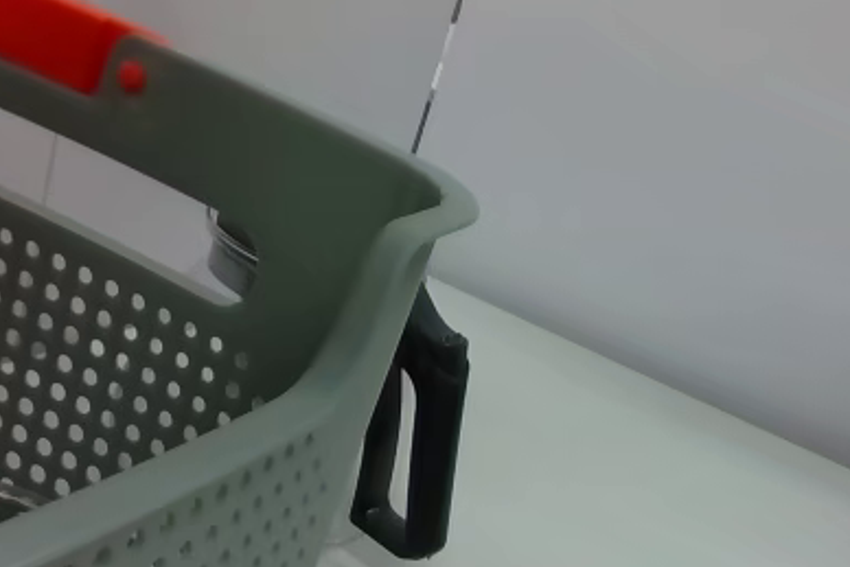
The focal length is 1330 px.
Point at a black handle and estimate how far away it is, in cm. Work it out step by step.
Pixel: (432, 353)
Endpoints: (393, 552), (439, 313)
Size in pixels = √((439 - 393)² + (552 - 313)²) = 243 px
Real size ≈ 9.8 cm
Depth = focal length · real size / size in pixels = 1330 · 9.8 / 243 = 53.6 cm
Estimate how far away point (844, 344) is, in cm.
88.3
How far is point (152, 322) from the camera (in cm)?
41.1
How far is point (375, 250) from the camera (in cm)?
29.1
